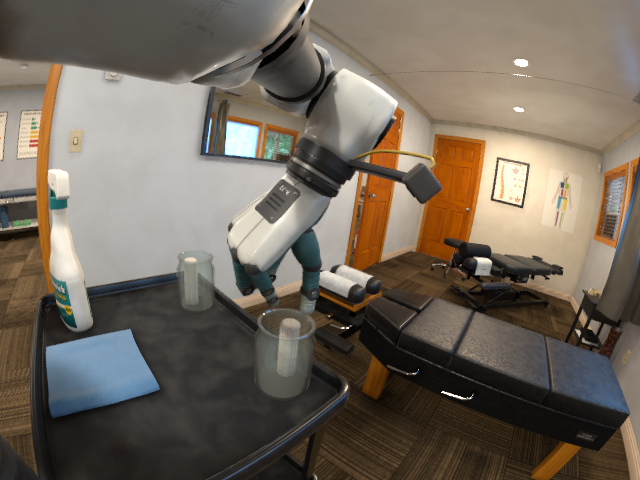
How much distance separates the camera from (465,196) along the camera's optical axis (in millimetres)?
3882

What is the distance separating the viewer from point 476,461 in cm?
78.8

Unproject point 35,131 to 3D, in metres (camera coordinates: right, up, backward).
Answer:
(-4.454, 1.699, -2.224)

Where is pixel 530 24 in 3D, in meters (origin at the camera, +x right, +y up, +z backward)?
(1.346, 1.378, -0.928)

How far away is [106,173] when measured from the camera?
1045 millimetres

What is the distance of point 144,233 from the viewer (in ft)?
4.262

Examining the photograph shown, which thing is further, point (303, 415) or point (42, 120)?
point (42, 120)

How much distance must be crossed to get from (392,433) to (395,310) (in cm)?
61.5

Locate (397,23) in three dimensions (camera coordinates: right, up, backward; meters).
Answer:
(0.582, 1.626, -1.497)

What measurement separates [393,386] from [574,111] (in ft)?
10.607

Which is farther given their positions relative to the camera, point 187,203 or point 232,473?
point 187,203

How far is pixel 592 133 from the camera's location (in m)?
1.922

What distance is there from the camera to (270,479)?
0.402m

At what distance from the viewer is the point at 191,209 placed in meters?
1.500

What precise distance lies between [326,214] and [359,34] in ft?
5.527

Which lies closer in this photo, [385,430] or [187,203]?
[385,430]

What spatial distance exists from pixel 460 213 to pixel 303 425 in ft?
14.554

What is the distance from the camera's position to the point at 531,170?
121.97 inches

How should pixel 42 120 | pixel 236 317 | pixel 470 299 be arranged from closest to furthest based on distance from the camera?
pixel 236 317, pixel 42 120, pixel 470 299

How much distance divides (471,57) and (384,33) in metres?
0.787

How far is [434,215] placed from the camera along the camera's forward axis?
14.026 ft

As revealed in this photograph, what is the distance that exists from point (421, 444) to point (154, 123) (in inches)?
83.05

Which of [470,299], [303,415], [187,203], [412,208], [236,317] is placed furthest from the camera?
[412,208]
